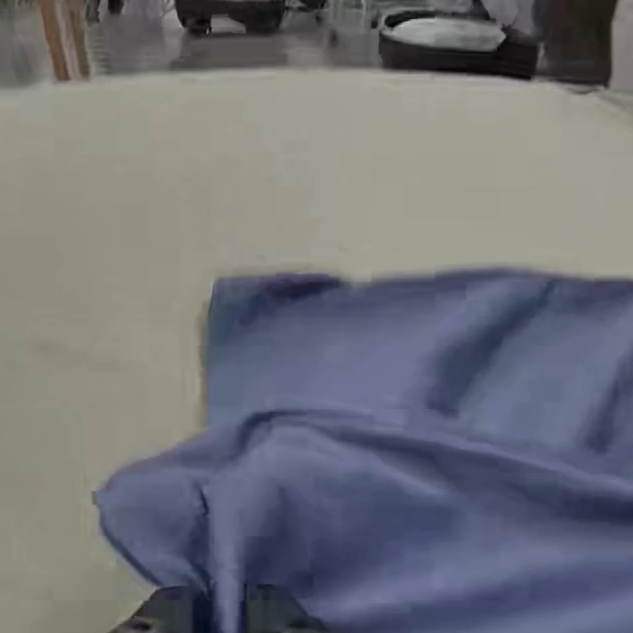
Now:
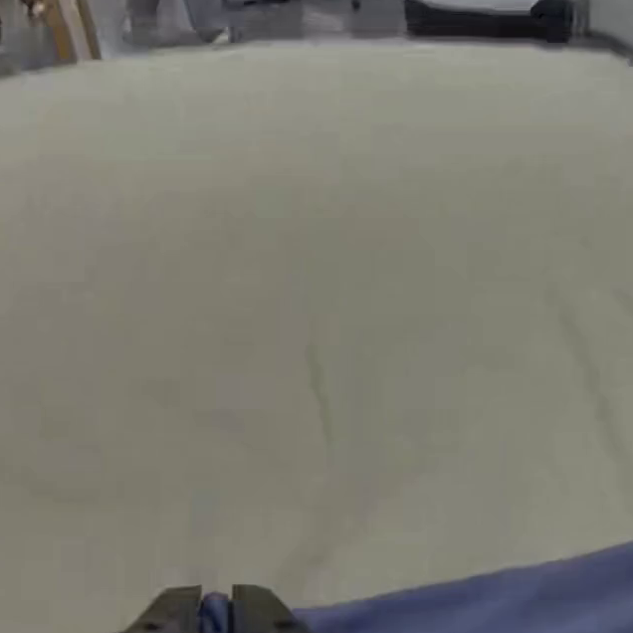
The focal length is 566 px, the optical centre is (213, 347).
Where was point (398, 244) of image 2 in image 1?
[335, 215]
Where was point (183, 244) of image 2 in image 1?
[169, 212]
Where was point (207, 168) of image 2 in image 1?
[189, 162]
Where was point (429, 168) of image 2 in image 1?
[367, 166]
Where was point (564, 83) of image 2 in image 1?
[500, 105]
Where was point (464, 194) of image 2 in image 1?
[393, 184]
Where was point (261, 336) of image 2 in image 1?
[226, 270]
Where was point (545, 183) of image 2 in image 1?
[463, 178]
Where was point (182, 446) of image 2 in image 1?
[166, 334]
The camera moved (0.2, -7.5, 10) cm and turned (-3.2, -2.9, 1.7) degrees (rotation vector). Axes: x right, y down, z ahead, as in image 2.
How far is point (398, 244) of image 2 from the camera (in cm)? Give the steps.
Same point in image 1: (335, 215)
Lens distortion: too large to triangulate
Estimated depth ≈ 36.2 cm
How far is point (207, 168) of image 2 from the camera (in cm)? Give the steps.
Same point in image 1: (189, 162)
Lens distortion: too large to triangulate
Estimated depth ≈ 46.7 cm
